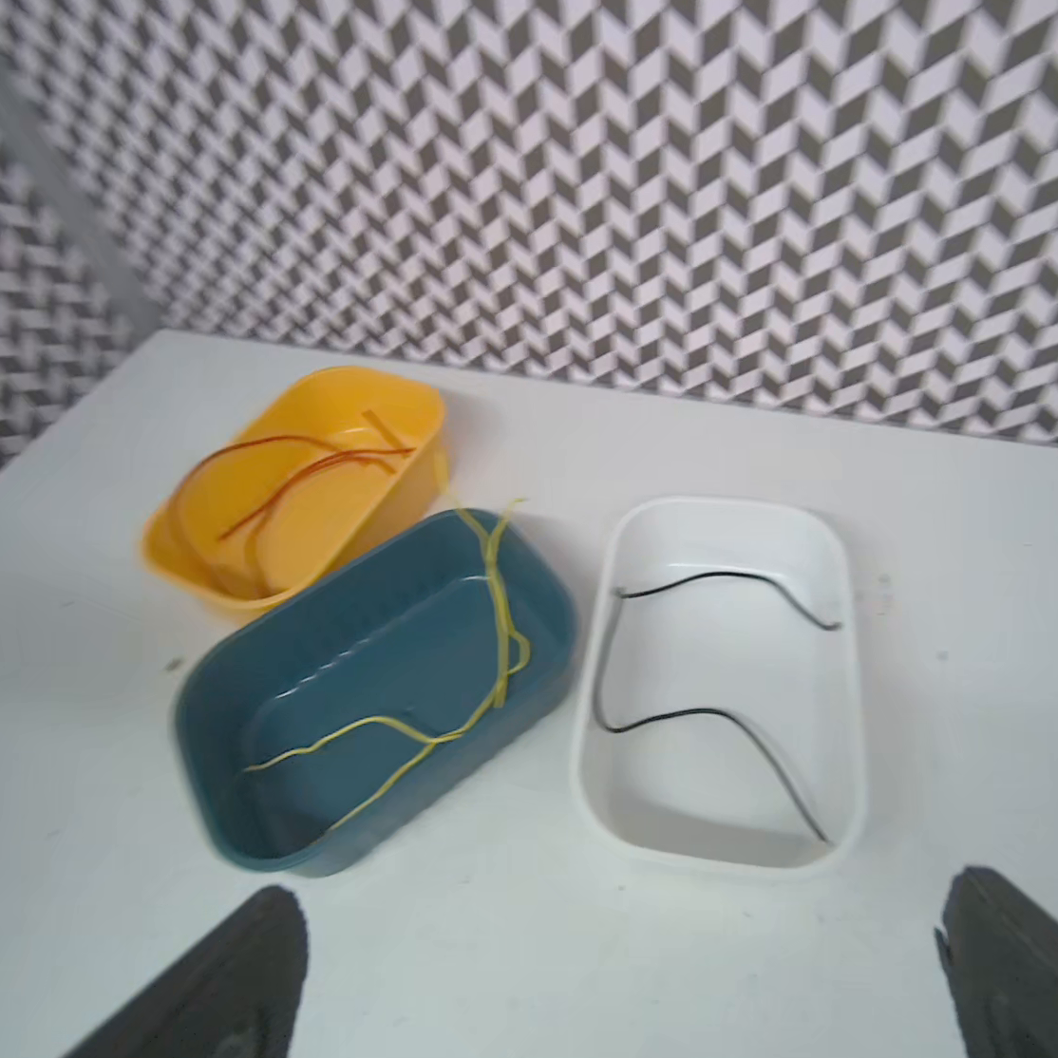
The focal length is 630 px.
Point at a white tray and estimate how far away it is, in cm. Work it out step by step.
Position in the image: (680, 787)
Opposite edges: (713, 868), (738, 499)
Apparent size = sqrt((738 - 713)^2 + (868 - 499)^2) = 370 px
Real size: about 25.0 cm
Depth = focal length * real size / apparent size = 630 * 25.0 / 370 = 42.6 cm
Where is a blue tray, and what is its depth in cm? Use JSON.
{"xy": [382, 641], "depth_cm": 49.5}
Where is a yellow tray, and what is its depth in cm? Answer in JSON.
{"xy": [357, 407], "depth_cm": 62.6}
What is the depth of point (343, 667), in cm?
48.2
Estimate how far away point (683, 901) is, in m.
0.378
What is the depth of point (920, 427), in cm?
59.5
